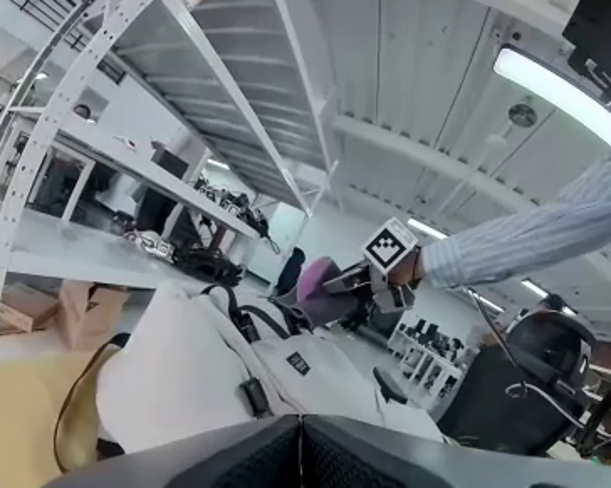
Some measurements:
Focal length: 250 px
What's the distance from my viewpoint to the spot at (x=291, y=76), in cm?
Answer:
The scene depth at the spot at (x=291, y=76) is 132 cm.
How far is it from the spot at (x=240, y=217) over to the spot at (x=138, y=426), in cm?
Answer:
The distance from the spot at (x=240, y=217) to the spot at (x=138, y=426) is 142 cm.
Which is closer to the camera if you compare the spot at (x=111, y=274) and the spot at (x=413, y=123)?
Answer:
Weighing the spot at (x=111, y=274) against the spot at (x=413, y=123) for camera distance, the nearer is the spot at (x=111, y=274).
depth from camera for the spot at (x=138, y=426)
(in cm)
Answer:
The distance from the camera to the spot at (x=138, y=426) comes out to 14 cm.
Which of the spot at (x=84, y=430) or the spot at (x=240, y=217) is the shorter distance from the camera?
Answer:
Checking the spot at (x=84, y=430) against the spot at (x=240, y=217), the one with less depth is the spot at (x=84, y=430).
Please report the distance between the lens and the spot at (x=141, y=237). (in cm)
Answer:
The camera is separated from the spot at (x=141, y=237) by 124 cm.
